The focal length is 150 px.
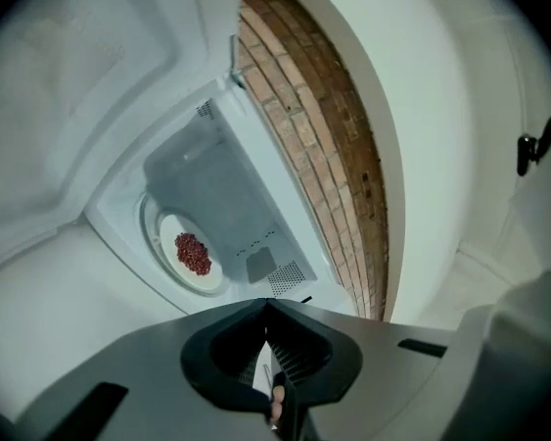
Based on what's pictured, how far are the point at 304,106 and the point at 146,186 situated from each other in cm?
47.0

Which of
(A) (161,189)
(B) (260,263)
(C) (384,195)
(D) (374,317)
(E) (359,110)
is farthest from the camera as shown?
(D) (374,317)

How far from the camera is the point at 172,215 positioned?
0.255 m

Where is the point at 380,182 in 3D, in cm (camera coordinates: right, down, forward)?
(45.7, -16.5, 57.0)

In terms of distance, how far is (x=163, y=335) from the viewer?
0.149 ft

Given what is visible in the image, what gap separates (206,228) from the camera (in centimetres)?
38.9

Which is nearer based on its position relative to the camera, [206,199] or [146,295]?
[146,295]

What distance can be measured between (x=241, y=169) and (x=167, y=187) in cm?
18.7

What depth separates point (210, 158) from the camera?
342 mm

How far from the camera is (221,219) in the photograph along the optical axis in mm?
396

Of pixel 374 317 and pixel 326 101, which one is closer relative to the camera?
pixel 326 101

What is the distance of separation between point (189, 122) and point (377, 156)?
651mm

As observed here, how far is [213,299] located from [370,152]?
2.256ft

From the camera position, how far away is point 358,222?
620mm

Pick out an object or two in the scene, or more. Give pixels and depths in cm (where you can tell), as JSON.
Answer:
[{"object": "white plate", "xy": [174, 230]}, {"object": "food", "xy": [193, 253], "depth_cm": 24.8}]

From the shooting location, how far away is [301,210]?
0.591 ft

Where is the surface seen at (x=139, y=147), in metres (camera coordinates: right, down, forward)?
(-0.125, -0.070, 0.098)

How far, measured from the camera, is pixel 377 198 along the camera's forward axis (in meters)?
0.599
